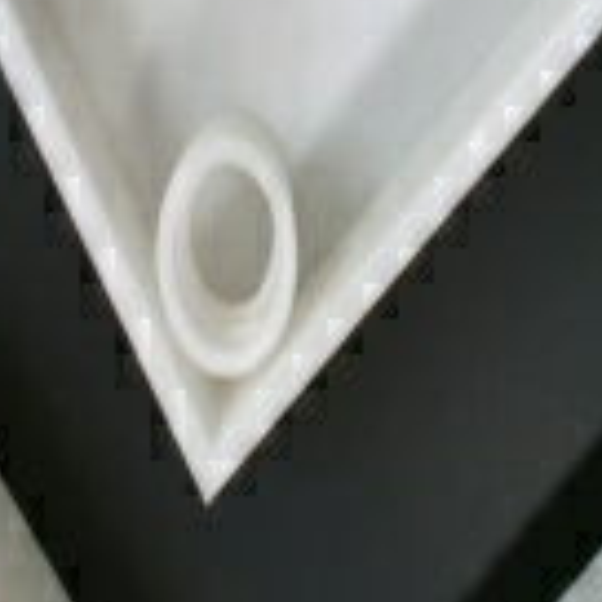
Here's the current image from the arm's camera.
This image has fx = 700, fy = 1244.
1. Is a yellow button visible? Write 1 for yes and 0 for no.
0
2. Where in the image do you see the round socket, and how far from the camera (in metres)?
<227, 236>, 0.189 meters
